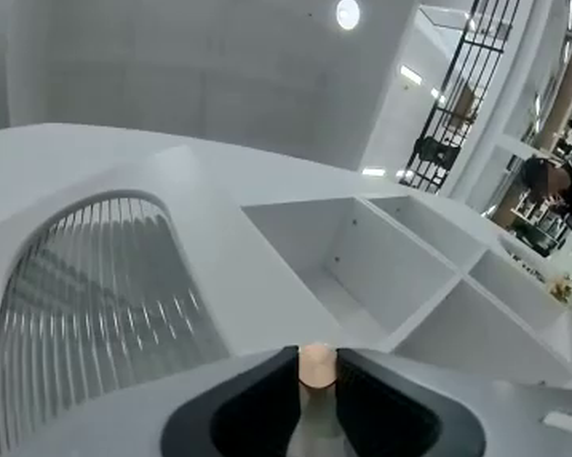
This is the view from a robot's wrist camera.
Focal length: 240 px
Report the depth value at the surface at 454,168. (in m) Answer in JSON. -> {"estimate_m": 3.51}
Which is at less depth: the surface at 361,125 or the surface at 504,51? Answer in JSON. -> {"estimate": "surface at 504,51"}
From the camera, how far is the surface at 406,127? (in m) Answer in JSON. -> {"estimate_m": 5.44}
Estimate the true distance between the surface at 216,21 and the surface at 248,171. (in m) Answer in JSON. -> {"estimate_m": 3.79}
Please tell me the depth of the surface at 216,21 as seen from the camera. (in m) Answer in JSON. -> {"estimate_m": 3.23}
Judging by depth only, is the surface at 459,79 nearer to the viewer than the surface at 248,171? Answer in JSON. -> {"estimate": false}
